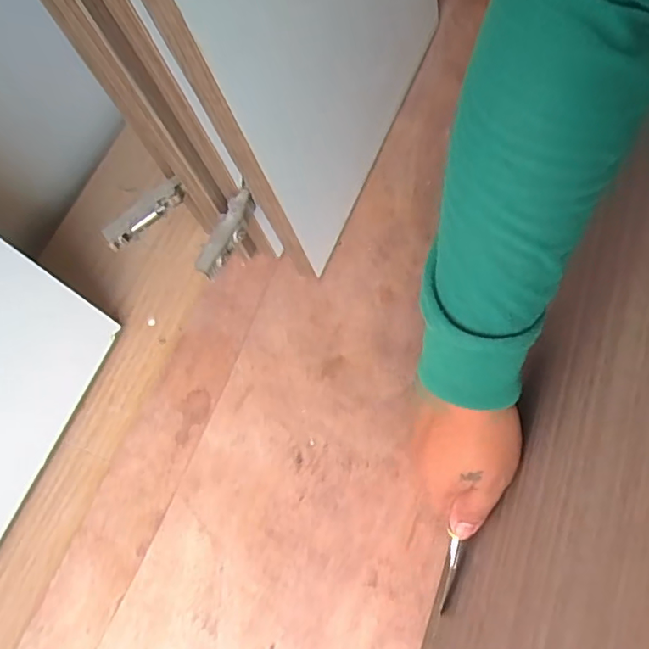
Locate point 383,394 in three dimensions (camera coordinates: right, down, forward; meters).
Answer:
(0.054, 0.063, 0.494)

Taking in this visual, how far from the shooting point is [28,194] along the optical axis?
35.53 inches

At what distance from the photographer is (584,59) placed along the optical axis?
0.252m

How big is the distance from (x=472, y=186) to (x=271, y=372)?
0.871 ft

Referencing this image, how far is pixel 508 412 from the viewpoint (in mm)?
356

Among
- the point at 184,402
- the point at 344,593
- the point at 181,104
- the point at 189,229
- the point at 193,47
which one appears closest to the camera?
the point at 193,47

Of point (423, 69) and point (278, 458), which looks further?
point (423, 69)

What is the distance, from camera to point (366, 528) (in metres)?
0.457

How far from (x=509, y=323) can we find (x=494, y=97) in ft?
0.423

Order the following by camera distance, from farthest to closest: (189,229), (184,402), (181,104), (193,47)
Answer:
1. (189,229)
2. (184,402)
3. (181,104)
4. (193,47)

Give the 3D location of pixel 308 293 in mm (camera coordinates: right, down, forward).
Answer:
(-16, -29, 526)

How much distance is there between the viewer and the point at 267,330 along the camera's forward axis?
517 millimetres

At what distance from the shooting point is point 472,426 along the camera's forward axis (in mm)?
362

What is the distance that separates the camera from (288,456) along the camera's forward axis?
47.5cm

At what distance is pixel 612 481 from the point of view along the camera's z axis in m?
0.251

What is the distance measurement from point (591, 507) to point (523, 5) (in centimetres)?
23.7

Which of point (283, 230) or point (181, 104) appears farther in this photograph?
point (283, 230)

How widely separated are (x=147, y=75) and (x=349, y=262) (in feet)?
0.849

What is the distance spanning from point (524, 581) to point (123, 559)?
316 mm

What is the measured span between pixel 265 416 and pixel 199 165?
22.0 cm

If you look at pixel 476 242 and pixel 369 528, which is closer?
pixel 476 242

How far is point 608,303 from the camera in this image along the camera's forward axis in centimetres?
32.5

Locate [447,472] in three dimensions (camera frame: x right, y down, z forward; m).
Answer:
(0.084, 0.101, 0.373)
